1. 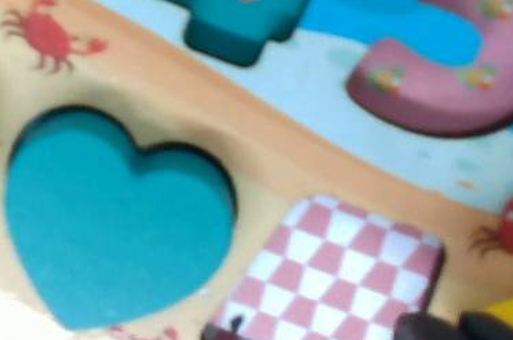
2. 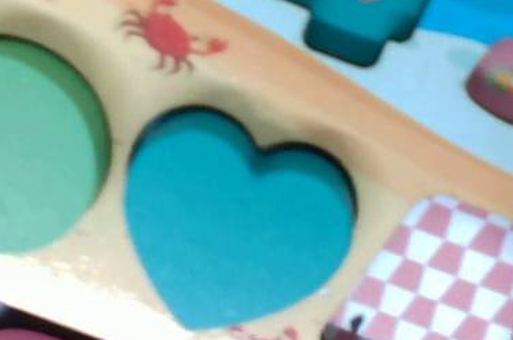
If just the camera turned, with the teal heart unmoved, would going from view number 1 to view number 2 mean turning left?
Yes

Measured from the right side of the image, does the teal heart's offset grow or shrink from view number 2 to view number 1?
Grow

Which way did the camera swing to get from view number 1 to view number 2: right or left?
Left

